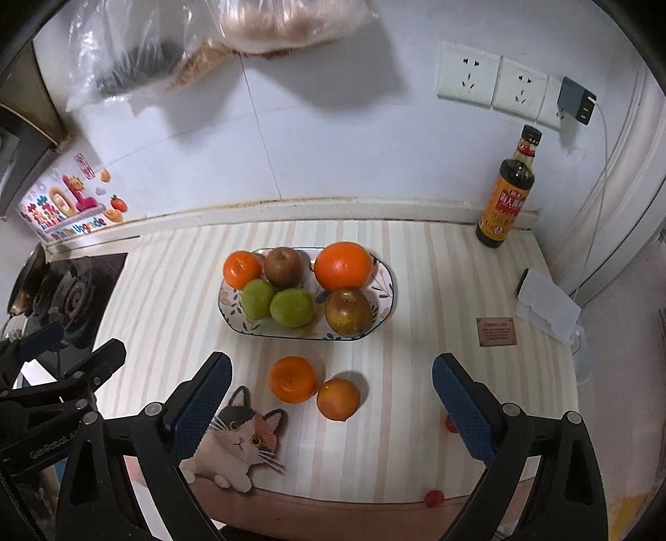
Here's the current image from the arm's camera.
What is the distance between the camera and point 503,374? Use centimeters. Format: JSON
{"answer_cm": 30.7}
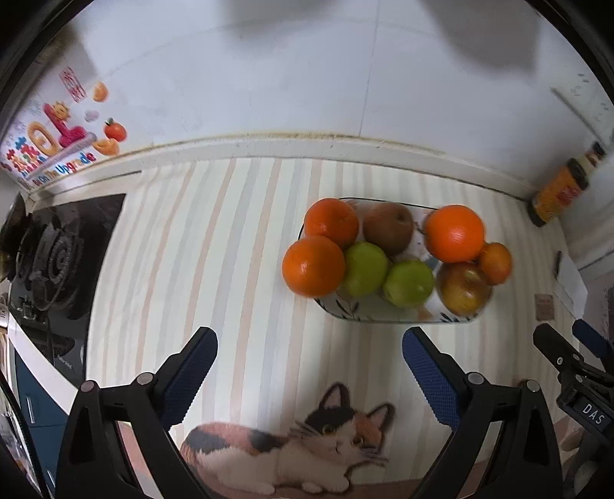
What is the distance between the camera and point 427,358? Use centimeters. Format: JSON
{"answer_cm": 8.4}
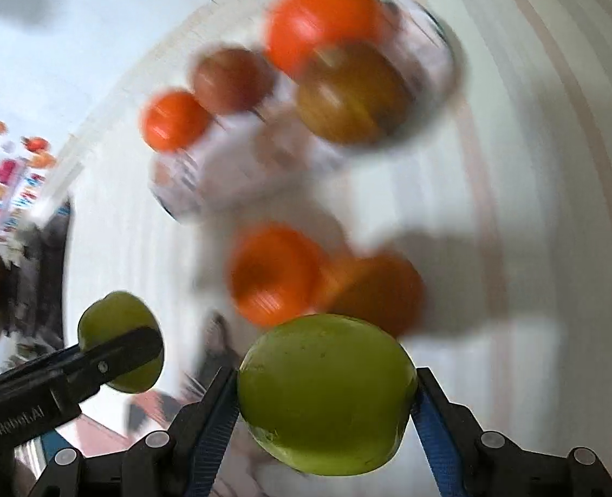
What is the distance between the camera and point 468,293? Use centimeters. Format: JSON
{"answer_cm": 16.4}
